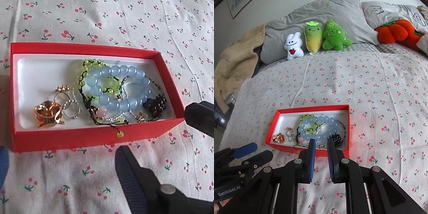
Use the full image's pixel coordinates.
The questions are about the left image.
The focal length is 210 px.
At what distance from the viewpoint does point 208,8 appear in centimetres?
47.7

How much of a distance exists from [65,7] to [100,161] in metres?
0.24

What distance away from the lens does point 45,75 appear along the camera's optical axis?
194mm

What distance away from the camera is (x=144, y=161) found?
229 mm

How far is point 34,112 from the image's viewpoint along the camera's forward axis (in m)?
0.17

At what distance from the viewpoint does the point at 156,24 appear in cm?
38.7

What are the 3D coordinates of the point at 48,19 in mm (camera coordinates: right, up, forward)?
(-79, 124, 265)

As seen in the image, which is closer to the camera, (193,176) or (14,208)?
(14,208)

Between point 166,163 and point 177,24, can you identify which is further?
point 177,24

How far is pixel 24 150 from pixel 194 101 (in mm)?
269

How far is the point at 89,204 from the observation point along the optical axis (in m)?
0.19

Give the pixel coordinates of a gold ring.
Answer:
(48, 115)

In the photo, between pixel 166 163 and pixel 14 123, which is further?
pixel 166 163

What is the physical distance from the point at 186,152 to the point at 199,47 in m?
0.27

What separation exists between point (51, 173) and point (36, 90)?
80 mm

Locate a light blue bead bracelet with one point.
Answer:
(116,88)

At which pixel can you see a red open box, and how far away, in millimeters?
(89,136), 182 millimeters

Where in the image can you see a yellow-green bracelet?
(91, 65)

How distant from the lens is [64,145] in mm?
191

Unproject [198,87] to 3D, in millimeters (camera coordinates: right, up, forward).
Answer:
(161, 31, 335)

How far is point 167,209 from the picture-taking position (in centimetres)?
7.3
